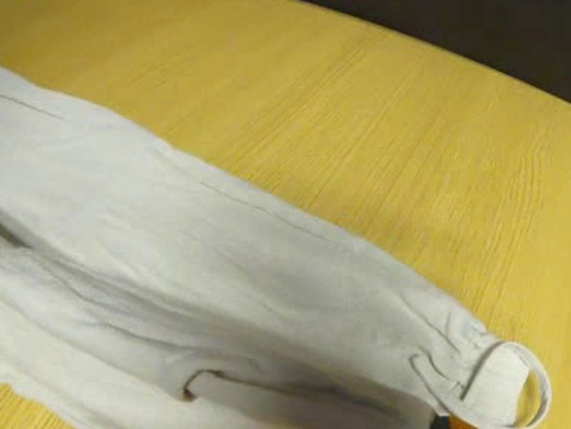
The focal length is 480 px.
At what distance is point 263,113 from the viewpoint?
1.348 feet

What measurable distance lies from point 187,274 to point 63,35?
463mm

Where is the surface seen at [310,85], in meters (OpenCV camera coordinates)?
(0.020, -0.140, 0.443)

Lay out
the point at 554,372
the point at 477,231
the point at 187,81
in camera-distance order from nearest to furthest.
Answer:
the point at 554,372
the point at 477,231
the point at 187,81

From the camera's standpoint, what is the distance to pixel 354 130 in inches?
15.56

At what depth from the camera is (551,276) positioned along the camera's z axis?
283 mm

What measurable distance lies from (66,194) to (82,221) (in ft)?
0.103

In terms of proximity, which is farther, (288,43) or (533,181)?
(288,43)

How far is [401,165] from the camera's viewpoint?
0.363m

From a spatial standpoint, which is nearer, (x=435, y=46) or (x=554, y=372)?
(x=554, y=372)

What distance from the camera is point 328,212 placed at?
32.8 cm

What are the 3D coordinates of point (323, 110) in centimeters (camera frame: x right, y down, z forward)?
(3.2, -10.5, 41.4)

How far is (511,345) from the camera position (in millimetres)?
233

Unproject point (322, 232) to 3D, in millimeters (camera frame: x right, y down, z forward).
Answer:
(22, 13, 288)

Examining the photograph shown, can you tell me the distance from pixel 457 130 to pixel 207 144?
0.723 feet

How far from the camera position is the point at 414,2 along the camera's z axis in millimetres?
447

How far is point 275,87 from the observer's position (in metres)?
0.440

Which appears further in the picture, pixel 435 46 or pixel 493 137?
pixel 435 46

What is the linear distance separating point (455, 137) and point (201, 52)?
0.291 metres

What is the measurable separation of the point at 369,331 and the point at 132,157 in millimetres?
208

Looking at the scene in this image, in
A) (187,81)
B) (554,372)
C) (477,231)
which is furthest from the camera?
(187,81)

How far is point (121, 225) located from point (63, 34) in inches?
16.25

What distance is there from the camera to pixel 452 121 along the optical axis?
0.408m
